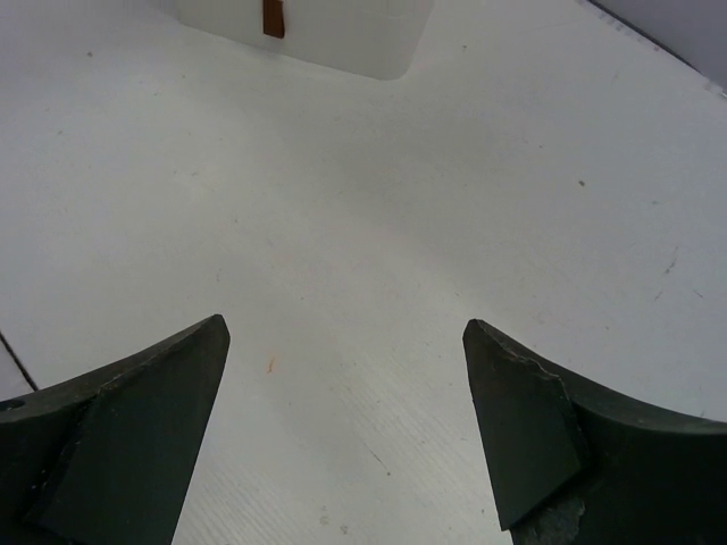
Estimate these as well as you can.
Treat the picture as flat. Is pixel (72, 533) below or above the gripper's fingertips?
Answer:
Pixel (72, 533) appears below the gripper's fingertips in the picture.
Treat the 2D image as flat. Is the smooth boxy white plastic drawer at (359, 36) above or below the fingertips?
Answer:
In the 2D image, the smooth boxy white plastic drawer at (359, 36) is above the fingertips.
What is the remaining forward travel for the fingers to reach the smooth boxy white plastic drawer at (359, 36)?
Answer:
To be level with the smooth boxy white plastic drawer at (359, 36), the gripper must still advance 15.0 in.
